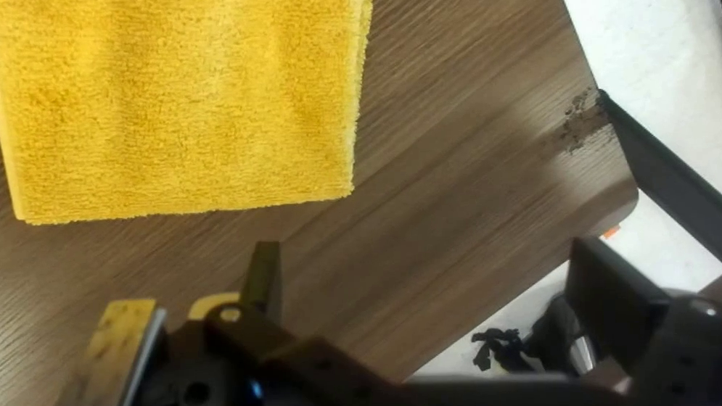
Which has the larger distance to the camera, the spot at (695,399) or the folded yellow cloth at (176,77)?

The folded yellow cloth at (176,77).

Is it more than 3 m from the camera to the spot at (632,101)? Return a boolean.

False

